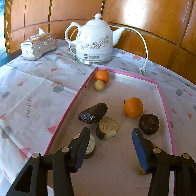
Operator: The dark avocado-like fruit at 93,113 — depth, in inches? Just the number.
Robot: 6.1
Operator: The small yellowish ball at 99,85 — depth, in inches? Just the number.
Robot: 9.3
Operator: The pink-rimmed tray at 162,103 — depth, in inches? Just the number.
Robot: 8.8
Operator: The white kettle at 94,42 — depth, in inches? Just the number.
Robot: 11.8
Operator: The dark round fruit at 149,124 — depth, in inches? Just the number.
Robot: 6.9
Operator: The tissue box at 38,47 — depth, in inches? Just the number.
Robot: 12.9
